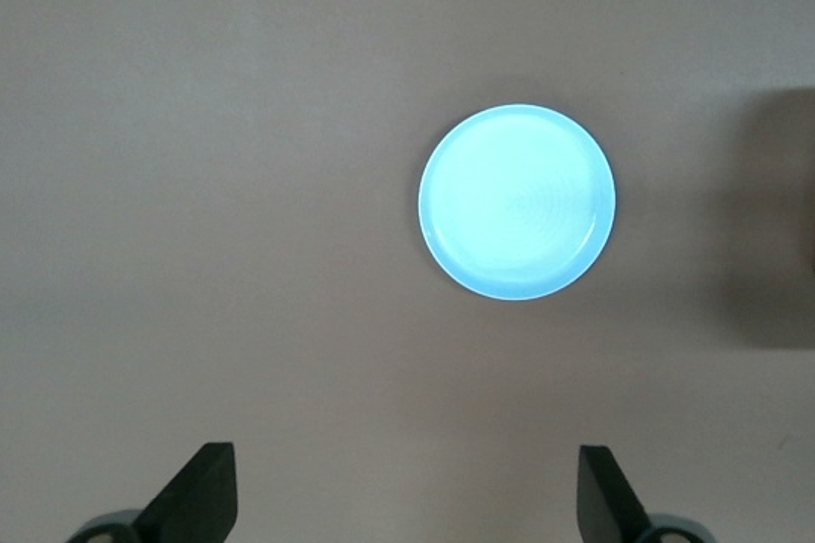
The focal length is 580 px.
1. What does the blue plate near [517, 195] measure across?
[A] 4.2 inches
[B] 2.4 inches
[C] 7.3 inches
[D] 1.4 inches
C
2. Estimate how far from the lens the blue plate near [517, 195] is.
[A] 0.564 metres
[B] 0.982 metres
A
